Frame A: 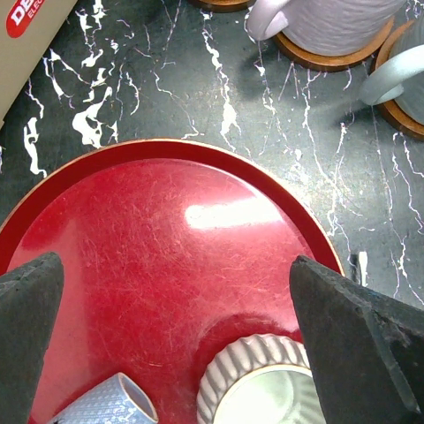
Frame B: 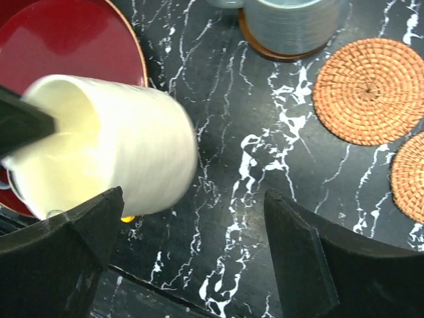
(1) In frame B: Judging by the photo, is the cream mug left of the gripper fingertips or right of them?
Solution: Left.
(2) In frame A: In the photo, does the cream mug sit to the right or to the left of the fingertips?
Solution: Right.
